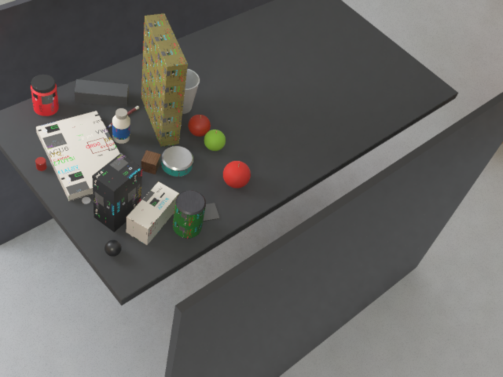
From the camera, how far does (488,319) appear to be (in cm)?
266.2

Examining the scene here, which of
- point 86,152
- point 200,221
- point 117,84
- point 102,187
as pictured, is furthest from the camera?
point 117,84

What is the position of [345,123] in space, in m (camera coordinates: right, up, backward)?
(0.285, 0.197, -2.001)

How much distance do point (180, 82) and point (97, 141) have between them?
0.297 meters

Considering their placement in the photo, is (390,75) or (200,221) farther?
(390,75)

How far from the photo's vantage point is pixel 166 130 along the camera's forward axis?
1778mm

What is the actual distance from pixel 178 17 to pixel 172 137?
66.3 centimetres

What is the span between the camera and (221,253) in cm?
265.0

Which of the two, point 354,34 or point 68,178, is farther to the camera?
point 354,34

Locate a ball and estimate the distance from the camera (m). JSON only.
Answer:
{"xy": [112, 248], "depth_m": 1.561}

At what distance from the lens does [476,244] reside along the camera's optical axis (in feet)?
9.482

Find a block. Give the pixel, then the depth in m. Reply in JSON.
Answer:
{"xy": [101, 93], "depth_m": 1.857}

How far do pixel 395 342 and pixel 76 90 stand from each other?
1519 millimetres

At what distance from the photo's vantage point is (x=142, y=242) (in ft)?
5.332

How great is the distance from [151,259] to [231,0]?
3.960 ft

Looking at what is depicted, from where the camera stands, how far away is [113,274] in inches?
61.41

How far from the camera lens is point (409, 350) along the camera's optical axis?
8.259 ft

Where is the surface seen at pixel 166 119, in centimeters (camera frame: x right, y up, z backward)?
(-22.6, 18.2, -174.3)

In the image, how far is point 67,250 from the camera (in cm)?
254.6
